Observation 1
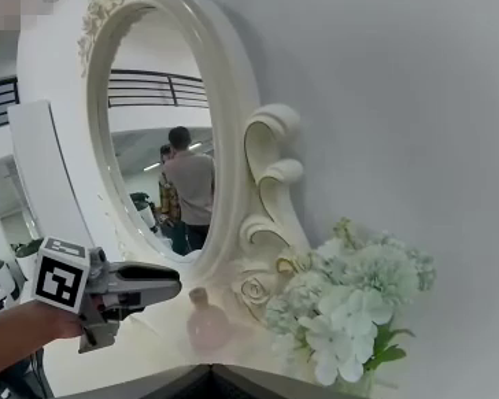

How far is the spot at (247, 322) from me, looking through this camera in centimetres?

The spot at (247, 322) sits about 32.5 centimetres away.

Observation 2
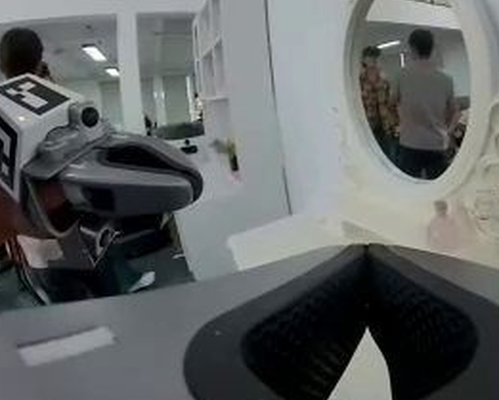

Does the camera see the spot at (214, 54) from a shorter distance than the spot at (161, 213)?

No

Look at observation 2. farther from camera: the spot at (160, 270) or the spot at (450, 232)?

The spot at (160, 270) is further.

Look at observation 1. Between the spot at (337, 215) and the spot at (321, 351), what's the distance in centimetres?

Straight line: 17.1 centimetres.

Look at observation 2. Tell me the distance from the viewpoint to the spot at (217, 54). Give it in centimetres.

Estimated at 157.5 centimetres.

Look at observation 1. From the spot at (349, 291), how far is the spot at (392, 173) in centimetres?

Roughly 15.0 centimetres in a straight line.

